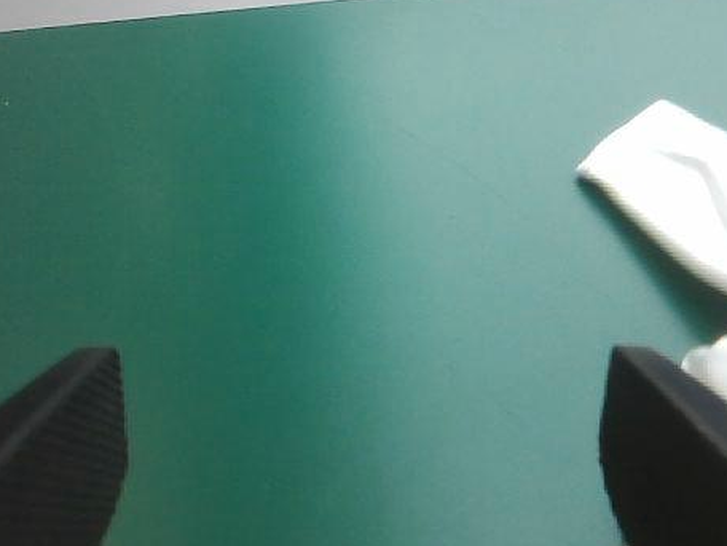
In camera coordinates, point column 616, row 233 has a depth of 0.450 metres.
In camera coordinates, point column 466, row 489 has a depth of 0.351 metres.
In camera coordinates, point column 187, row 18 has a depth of 0.685 metres.
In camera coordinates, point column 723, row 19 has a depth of 0.602 metres.
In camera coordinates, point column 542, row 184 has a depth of 0.485 metres.
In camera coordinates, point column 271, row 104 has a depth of 0.575 metres.
